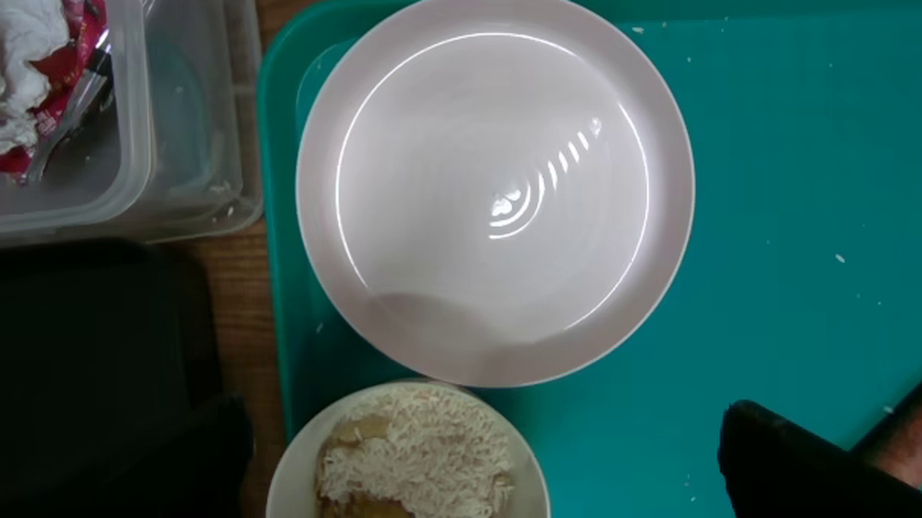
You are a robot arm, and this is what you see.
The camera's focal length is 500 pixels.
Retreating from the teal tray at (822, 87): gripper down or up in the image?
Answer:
down
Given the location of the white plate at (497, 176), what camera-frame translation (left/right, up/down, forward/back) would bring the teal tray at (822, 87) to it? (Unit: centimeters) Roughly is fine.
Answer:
left 17 cm, then down 5 cm, then back 1 cm
